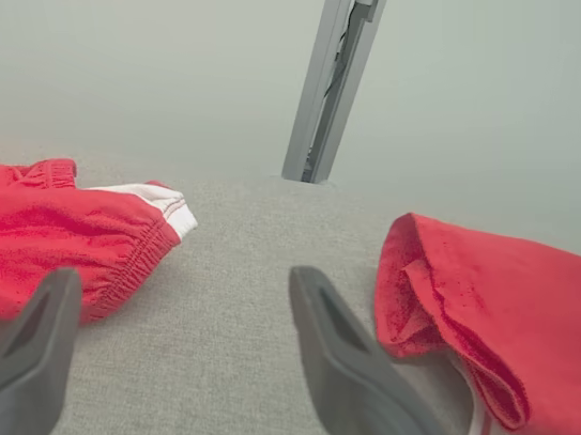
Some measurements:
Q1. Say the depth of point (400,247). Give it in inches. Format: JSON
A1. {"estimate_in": 12.3}

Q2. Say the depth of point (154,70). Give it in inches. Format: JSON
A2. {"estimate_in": 27.8}

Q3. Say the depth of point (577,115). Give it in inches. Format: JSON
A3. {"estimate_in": 31.0}

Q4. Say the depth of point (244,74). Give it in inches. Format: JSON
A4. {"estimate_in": 28.4}

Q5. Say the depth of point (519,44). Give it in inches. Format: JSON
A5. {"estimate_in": 29.1}

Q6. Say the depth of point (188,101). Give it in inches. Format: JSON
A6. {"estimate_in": 28.8}

